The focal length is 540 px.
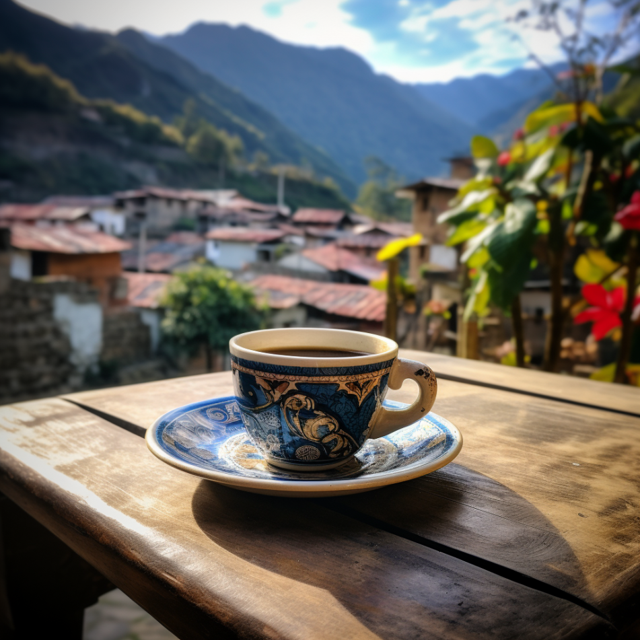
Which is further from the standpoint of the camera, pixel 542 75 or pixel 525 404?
pixel 542 75

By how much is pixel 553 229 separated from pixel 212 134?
2966cm

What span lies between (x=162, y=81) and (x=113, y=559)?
143ft

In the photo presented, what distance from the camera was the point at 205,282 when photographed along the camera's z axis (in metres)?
8.80

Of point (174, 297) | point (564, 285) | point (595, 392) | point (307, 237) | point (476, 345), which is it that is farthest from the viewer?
point (307, 237)

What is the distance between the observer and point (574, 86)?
196cm

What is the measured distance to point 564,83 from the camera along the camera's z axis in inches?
85.5

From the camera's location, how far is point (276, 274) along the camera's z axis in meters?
11.1

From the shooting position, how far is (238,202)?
20.0 m

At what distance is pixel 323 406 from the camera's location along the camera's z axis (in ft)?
1.35

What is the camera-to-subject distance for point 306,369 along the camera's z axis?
401 mm

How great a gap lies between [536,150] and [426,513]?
1.86 metres

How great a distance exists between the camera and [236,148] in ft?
99.8

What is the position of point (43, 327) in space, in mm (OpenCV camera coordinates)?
(-3508, 94, 6789)

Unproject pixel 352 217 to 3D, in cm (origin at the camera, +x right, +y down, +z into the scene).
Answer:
(112, -346, 1812)

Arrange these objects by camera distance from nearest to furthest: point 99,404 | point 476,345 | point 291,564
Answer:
point 291,564
point 99,404
point 476,345

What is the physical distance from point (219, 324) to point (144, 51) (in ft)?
157

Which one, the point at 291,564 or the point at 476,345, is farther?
the point at 476,345

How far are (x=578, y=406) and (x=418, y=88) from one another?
2279 inches

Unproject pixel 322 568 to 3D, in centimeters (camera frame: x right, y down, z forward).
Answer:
(0, 15, 32)

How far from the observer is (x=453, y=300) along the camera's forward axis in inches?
178

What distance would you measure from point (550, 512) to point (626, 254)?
5.29 ft
